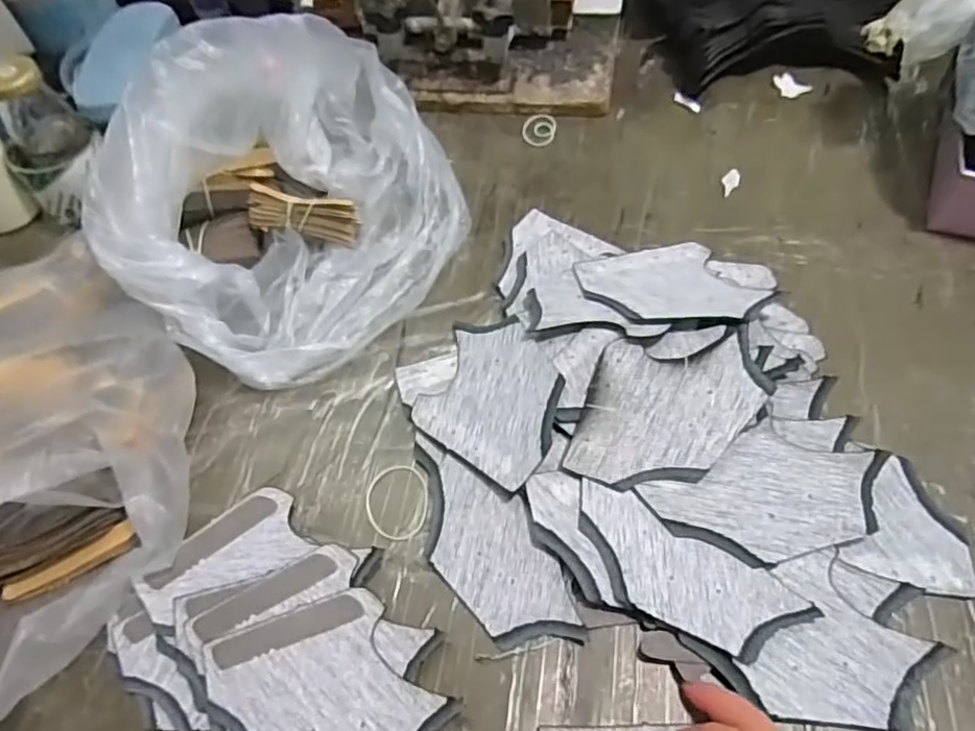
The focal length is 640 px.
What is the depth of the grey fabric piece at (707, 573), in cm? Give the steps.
Opposite edges: (582, 481), (811, 613)
Physical size ≈ 15.9 cm
Size in the image = √((811 - 582)² + (613 - 481)²) = 264 px
Depth = focal length × physical size / size in the image = 640 × 15.9 / 264 = 38.5 cm
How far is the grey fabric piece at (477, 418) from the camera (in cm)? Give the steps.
Opposite edges: (521, 323), (440, 445)
Physical size ≈ 10.4 cm
Size in the image = √((521 - 440)² + (445 - 323)²) = 146 px
Depth = focal length × physical size / size in the image = 640 × 10.4 / 146 = 45.6 cm
